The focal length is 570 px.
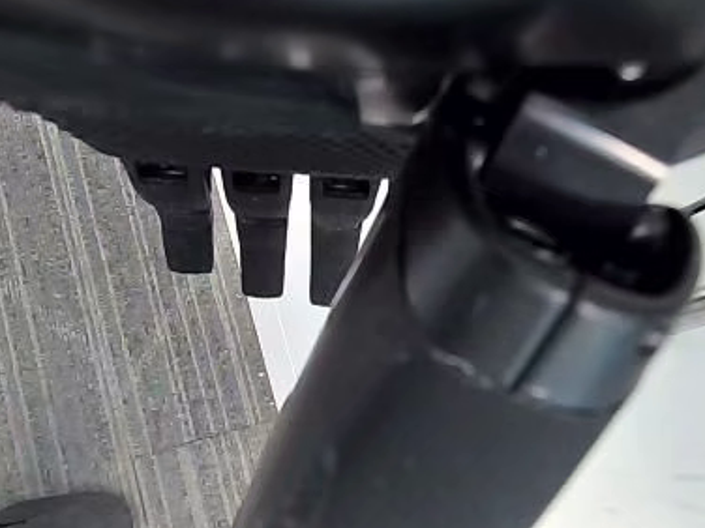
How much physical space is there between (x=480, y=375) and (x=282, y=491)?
30 millimetres

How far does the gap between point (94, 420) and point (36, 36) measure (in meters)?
0.59

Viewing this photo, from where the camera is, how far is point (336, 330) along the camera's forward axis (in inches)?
2.55

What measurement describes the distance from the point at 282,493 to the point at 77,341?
0.58m

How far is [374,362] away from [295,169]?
0.04 m

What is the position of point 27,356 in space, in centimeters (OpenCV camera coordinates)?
(-32.5, 9.3, 56.0)

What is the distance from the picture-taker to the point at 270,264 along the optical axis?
0.16 meters

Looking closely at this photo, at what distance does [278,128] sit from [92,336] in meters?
0.59

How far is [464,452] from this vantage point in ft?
0.20

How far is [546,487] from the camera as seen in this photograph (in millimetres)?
64

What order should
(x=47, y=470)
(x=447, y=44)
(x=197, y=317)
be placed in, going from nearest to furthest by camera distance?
1. (x=447, y=44)
2. (x=47, y=470)
3. (x=197, y=317)

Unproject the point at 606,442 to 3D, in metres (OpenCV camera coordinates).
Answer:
(0.088, 0.062, 0.193)

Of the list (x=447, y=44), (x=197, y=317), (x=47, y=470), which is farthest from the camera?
(x=197, y=317)

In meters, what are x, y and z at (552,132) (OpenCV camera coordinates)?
(0.019, -0.012, 0.054)

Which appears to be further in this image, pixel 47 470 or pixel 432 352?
pixel 47 470

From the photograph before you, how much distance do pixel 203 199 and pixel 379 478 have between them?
83mm

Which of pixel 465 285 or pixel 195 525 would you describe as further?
pixel 195 525

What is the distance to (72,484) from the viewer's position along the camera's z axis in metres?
0.54

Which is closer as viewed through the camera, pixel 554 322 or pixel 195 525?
pixel 554 322

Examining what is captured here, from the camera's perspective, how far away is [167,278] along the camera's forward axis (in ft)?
2.08

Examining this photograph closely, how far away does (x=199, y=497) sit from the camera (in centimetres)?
57.7

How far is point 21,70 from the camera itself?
5.6cm

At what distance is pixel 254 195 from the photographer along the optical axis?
0.12m
